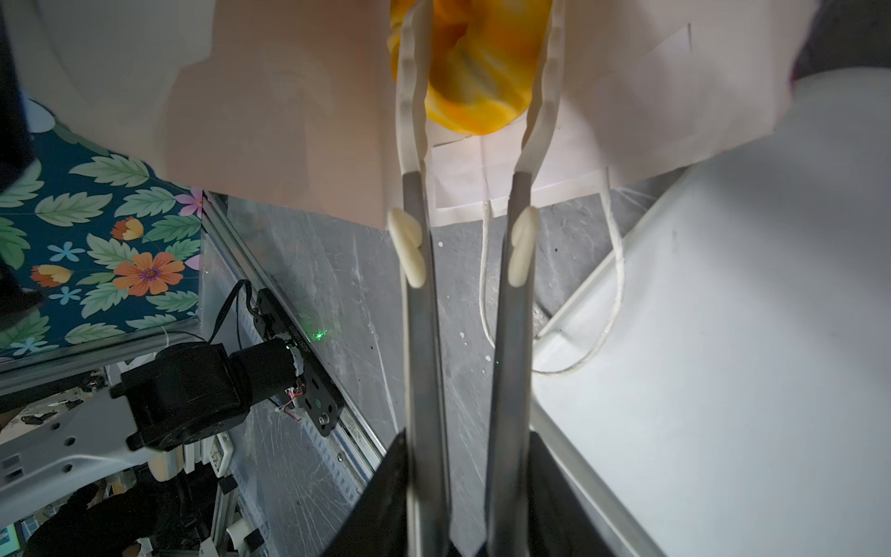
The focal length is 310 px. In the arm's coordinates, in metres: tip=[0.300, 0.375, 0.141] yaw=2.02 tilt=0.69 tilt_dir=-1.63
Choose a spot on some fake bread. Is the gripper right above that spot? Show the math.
Fake bread: at (475, 72)
Where the gripper would land: (578, 330)
Gap right in the picture ≈ -0.031 m
Gap up in the picture ≈ 0.123 m
Picture right, in the arm's axes = (cos(yaw), sin(yaw)) = (cos(2.02), sin(2.02)) = (-0.434, 0.901)
Picture up, in the arm's axes = (-sin(yaw), cos(yaw)) = (-0.901, -0.434)
Move = gap right * picture right + gap up * picture up = -0.031 * (-0.434, 0.901) + 0.123 * (-0.901, -0.434) = (-0.097, -0.081) m
Goal = tip + move = (0.300, 0.375) + (-0.097, -0.081) = (0.203, 0.294) m
Length of the move = sqrt((-0.097)^2 + (-0.081)^2) = 0.126 m
Lined up (within 0.02 m)? 0.126 >= 0.02, so no
